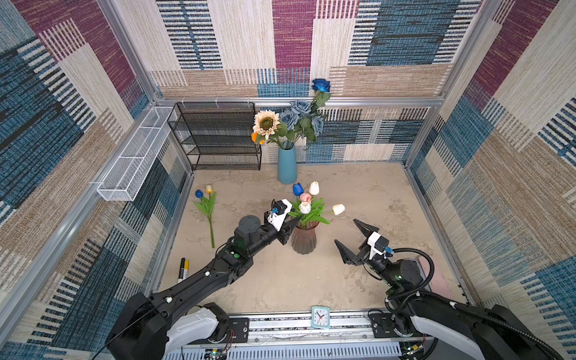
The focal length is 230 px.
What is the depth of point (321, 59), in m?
0.860
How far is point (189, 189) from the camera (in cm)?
115.1
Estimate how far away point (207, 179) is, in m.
1.202
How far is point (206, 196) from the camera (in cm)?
109.3
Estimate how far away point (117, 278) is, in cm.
73.8
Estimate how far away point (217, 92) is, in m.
0.953
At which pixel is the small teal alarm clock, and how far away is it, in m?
(320, 315), 0.756 m
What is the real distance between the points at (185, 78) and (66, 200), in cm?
58.3
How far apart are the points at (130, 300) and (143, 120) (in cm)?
67.5
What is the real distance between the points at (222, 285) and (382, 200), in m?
0.846
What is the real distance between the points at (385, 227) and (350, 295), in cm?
34.4
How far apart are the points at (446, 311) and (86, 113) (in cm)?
105.9
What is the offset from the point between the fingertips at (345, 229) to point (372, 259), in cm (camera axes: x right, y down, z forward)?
6.9, 7.7, -5.1
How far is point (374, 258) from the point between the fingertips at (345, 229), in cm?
11.8
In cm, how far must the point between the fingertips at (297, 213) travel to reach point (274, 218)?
13.4
